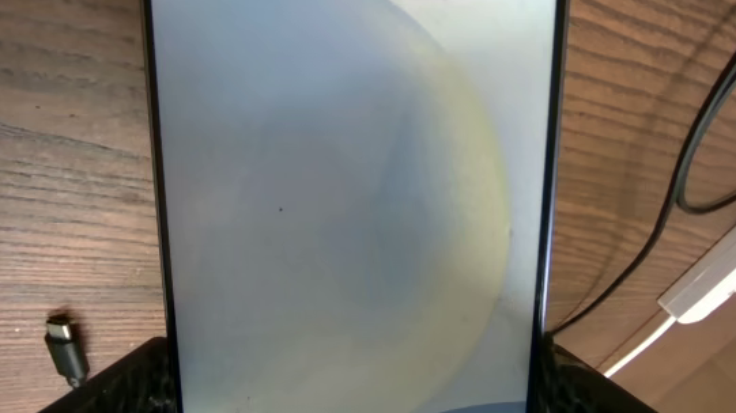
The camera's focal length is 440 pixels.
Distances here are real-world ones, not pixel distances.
dist point (280,110) to point (449,294): 46 millimetres.
point (153,235) depth estimate: 157 millimetres.
camera range to point (676,231): 335 millimetres.
real distance point (521,159) to point (676,231): 329 millimetres.
range to point (280,110): 75 millimetres.
sensor-to-point (362,170) distance: 79 millimetres.
Distance (point (153,235), point (362,170)): 110 millimetres.
distance camera to point (110,363): 189 millimetres.
